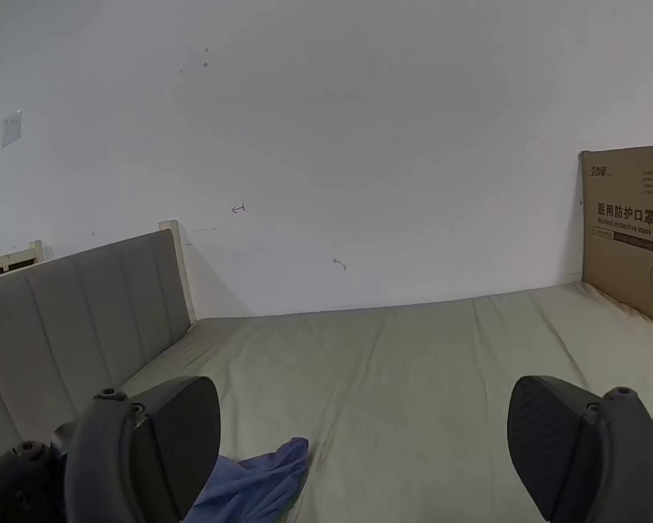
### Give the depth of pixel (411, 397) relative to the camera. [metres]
0.617 m

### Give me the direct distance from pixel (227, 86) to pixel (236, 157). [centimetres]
25.9 cm

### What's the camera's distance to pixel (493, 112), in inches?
37.6 in

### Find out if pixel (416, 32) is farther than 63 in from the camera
no

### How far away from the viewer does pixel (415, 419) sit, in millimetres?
552 mm

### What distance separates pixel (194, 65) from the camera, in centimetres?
103.1 cm

